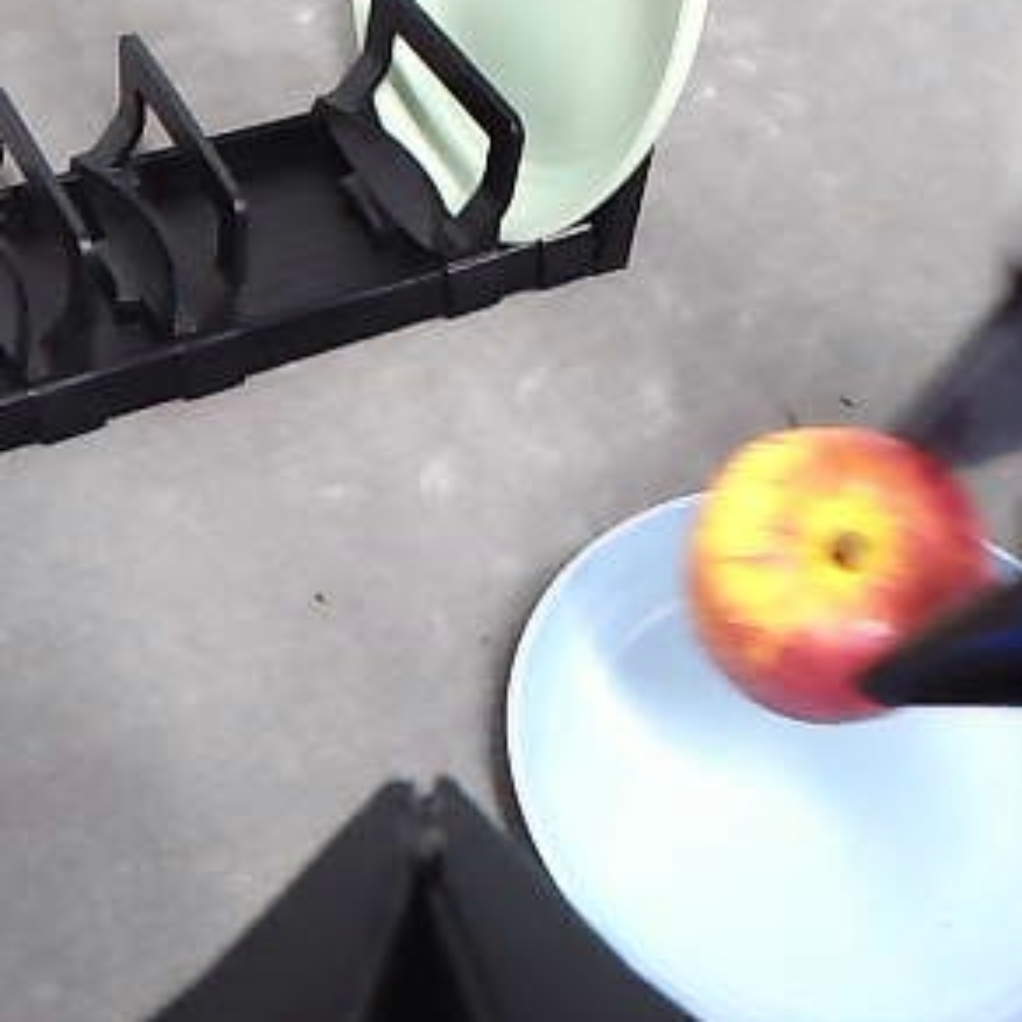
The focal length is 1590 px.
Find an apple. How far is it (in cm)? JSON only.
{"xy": [838, 533], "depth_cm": 37.0}
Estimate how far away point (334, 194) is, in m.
0.634
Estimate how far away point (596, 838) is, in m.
0.454
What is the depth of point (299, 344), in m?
0.574
